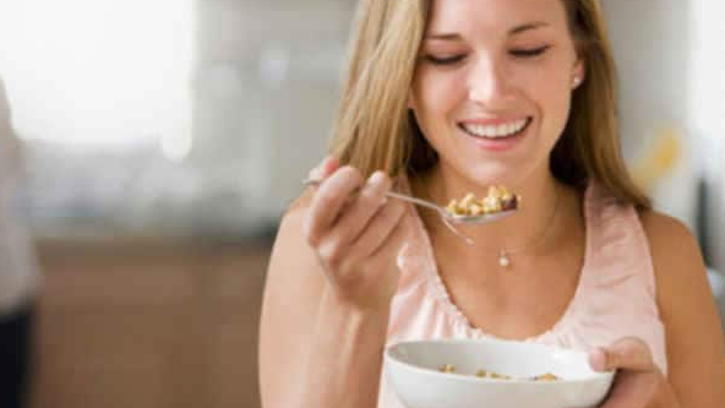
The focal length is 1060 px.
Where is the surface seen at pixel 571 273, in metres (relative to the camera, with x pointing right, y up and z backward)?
(0.28, -0.09, -1.43)

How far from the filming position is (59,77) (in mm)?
4354

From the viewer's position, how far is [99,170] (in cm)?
429

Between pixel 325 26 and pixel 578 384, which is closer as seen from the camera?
pixel 578 384

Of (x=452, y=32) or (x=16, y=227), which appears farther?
(x=16, y=227)

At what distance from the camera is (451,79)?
1.22 metres

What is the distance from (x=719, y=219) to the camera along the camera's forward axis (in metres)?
3.30

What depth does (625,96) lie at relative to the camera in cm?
425

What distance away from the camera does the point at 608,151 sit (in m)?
1.44

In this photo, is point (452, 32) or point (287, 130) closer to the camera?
point (452, 32)

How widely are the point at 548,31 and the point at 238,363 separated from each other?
2631mm

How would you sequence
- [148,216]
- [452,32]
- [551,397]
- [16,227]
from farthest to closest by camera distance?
[148,216], [16,227], [452,32], [551,397]

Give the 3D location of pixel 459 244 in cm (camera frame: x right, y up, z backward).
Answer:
(13, -6, -145)

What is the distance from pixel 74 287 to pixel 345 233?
289cm

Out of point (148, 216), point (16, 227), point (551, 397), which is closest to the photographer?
point (551, 397)

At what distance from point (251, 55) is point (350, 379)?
3.50 meters

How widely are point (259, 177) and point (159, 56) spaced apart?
0.67 metres

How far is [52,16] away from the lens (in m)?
4.33

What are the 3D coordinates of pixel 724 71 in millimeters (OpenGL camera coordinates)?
(1293, 473, -3803)

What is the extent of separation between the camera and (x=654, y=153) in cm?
400

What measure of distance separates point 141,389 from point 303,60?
1508mm

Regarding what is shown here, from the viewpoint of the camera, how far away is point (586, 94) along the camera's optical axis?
1.42 metres

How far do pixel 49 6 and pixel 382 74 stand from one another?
11.1ft
